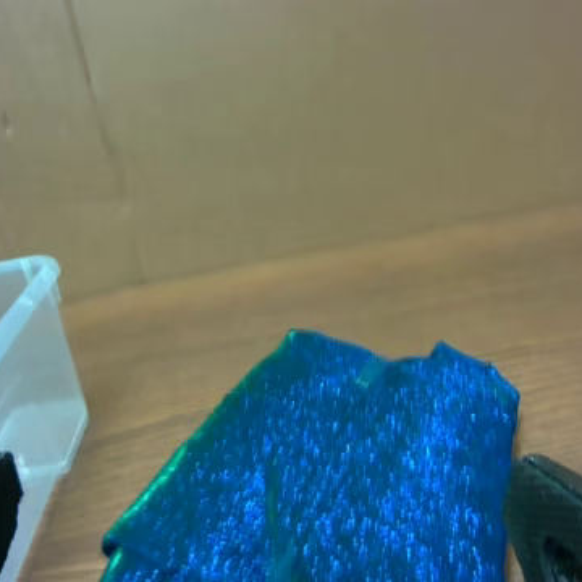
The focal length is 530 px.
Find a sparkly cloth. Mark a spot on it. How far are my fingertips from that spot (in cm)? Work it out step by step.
Where the fingertips would meet: at (259, 481), depth ≈ 9.5 cm
Sparkly cloth: at (335, 479), depth ≈ 28.7 cm
Forward = object depth − fingertip depth = 28.7 − 9.5 = 19.2 cm
Right of the fingertips ≈ 4.1 cm
Down from the fingertips ≈ 7.0 cm
Distance = √(forward² + right² + down²) = √(19.2² + 4.1² + 7.0²) = 20.8 cm
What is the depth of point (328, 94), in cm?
58.0
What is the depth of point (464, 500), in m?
0.268
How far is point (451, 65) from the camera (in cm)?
57.9
